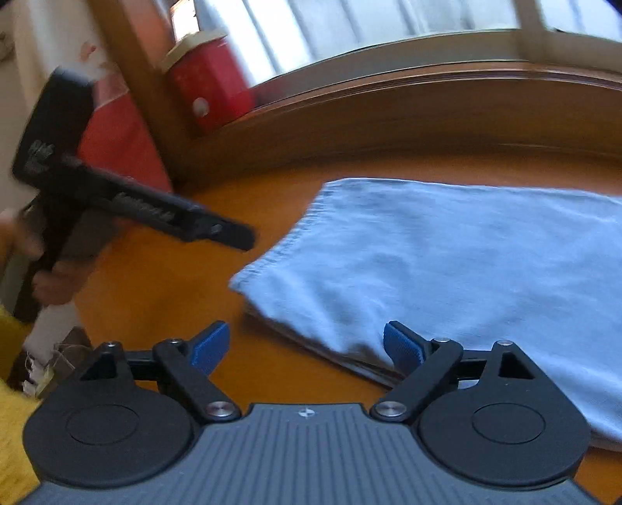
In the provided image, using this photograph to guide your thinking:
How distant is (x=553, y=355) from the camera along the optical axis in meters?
0.10

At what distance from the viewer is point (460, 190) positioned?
0.23 m

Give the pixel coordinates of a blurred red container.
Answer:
(210,89)

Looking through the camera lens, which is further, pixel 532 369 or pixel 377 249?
pixel 377 249

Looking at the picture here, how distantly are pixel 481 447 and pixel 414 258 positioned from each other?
6.62 inches

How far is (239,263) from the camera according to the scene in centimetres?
30.7

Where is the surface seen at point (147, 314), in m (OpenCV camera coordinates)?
(-0.207, 0.060, 0.310)

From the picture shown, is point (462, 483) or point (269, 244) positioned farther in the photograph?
point (269, 244)

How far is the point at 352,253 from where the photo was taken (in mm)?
236

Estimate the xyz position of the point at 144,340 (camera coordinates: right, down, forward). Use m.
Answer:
(-0.187, 0.082, 0.269)

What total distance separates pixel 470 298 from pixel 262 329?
0.15 m

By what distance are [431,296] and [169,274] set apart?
1.099 ft

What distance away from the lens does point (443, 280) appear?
0.17 metres

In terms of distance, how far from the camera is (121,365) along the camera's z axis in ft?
0.23

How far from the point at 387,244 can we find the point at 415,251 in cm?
2.7

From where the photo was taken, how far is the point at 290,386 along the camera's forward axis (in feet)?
0.53

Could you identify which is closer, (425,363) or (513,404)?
(513,404)

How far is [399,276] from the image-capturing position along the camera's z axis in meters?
0.20
